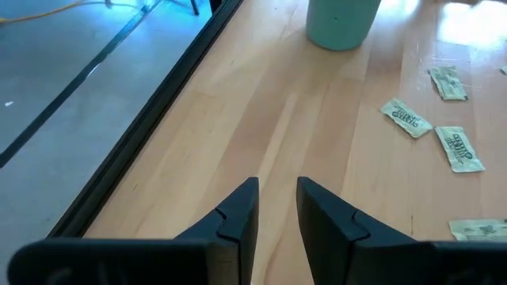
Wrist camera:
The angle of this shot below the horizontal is 58 degrees.
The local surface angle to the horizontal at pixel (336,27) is 87 degrees.
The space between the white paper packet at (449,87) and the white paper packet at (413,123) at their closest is 5.0 centimeters.
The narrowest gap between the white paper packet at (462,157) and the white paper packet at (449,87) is 4.7 centimeters.
